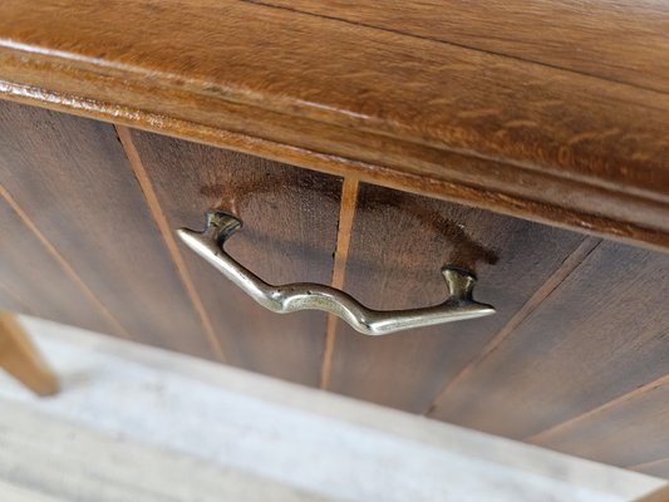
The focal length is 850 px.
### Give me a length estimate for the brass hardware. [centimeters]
Approximately 11.0 centimetres.

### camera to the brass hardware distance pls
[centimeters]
It's 28.9 centimetres away.

